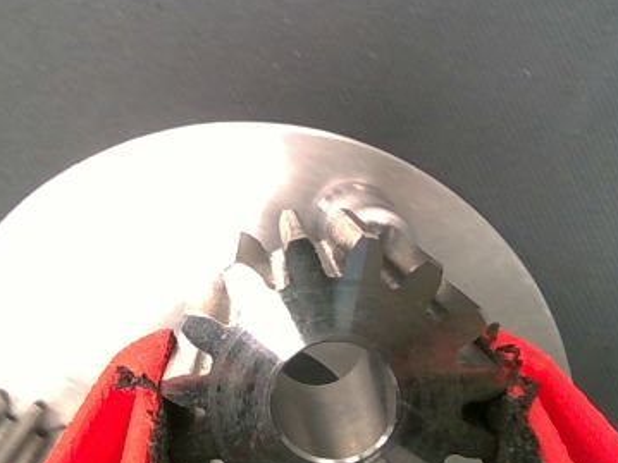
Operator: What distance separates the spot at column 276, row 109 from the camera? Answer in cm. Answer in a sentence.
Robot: The range from the camera to the spot at column 276, row 109 is 13.2 centimeters.
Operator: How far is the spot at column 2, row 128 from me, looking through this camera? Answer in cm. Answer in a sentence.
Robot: Seen from the camera, the spot at column 2, row 128 lies at a depth of 12.7 centimeters.
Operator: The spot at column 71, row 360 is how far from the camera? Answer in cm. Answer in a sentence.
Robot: The depth at the spot at column 71, row 360 is 13.2 centimeters.
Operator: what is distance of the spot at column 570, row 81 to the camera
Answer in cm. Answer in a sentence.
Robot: The camera's distance to the spot at column 570, row 81 comes out to 13.9 centimeters.
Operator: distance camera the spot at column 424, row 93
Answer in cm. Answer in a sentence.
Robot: Measured from the camera, the spot at column 424, row 93 is 13.6 centimeters away.
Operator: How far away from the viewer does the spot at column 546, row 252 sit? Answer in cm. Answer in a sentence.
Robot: The picture puts the spot at column 546, row 252 at a depth of 14.4 centimeters.
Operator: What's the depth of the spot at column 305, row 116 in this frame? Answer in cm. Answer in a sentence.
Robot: Relative to the camera, the spot at column 305, row 116 sits at a depth of 13.3 centimeters.
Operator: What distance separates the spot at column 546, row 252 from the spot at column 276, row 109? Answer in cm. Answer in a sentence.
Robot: As the crow flies, the spot at column 546, row 252 to the spot at column 276, row 109 is 6.5 centimeters.
